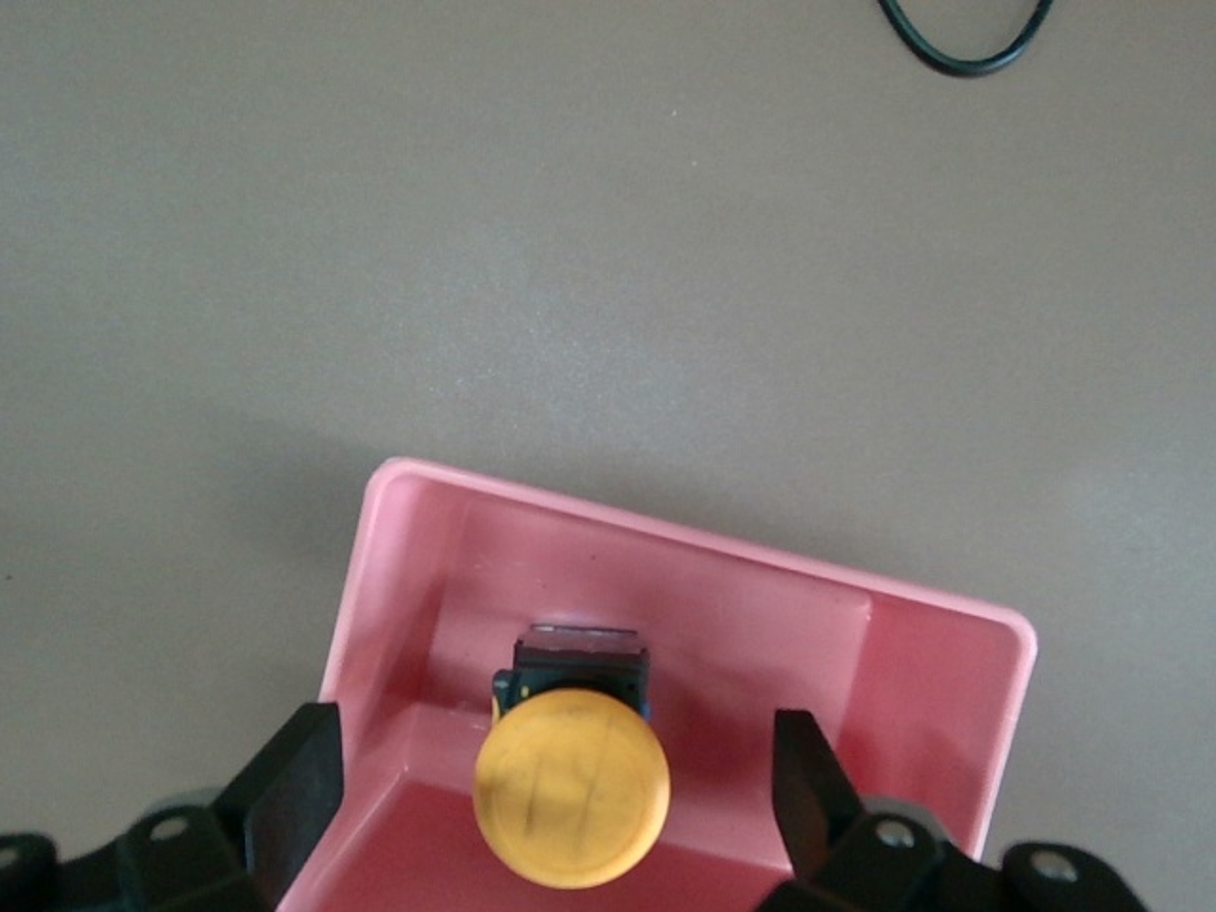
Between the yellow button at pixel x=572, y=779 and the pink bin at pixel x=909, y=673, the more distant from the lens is the pink bin.
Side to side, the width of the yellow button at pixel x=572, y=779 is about 3.8 cm.
